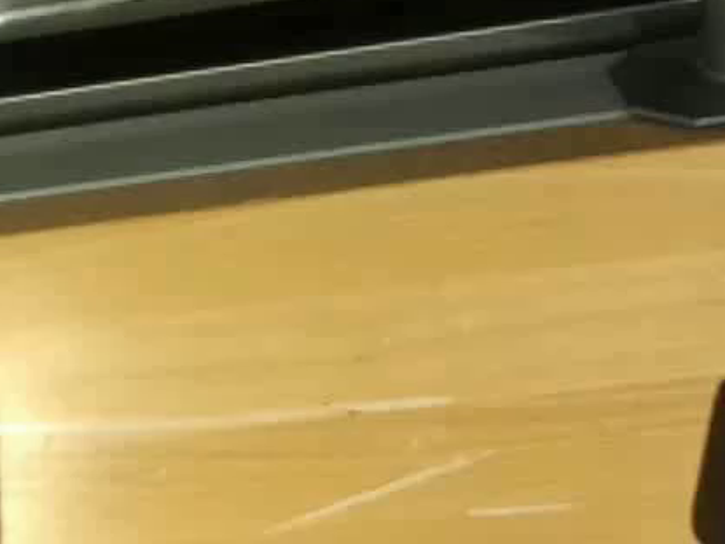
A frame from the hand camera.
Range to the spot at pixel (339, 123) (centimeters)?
35.6
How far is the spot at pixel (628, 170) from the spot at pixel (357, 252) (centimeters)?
7.2
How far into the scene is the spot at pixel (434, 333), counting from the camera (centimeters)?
36.6
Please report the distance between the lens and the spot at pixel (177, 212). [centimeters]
33.9
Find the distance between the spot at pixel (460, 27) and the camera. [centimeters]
37.2
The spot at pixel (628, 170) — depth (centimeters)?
34.6
